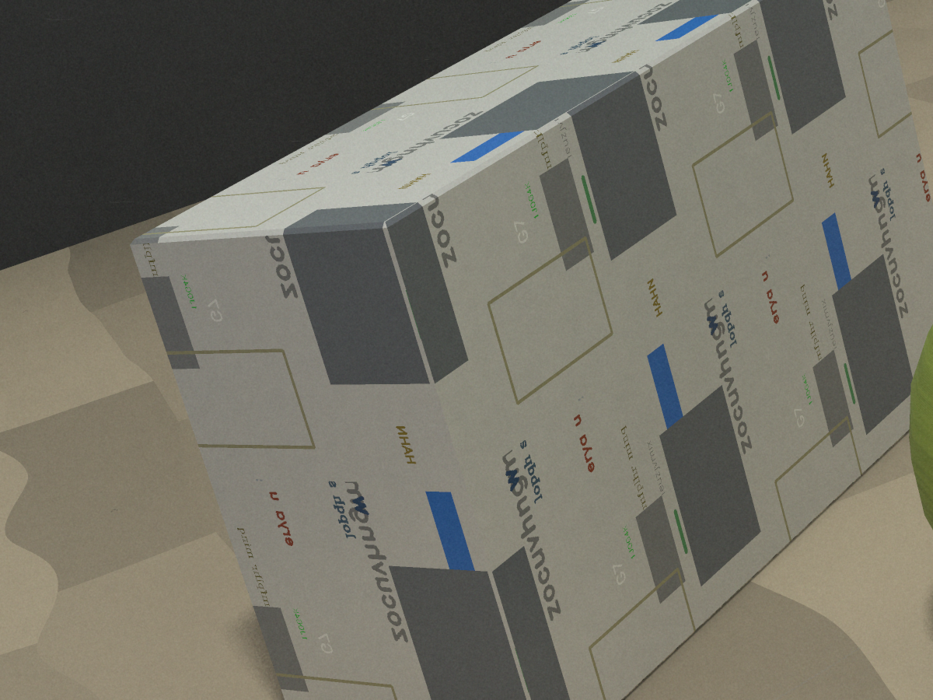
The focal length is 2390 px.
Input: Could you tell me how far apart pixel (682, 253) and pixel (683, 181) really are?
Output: 1.4 cm
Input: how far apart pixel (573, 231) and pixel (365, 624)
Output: 8.1 cm
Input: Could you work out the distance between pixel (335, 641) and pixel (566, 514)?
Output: 5.2 cm
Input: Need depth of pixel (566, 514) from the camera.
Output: 42.6 cm
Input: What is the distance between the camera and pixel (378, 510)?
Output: 42.1 cm
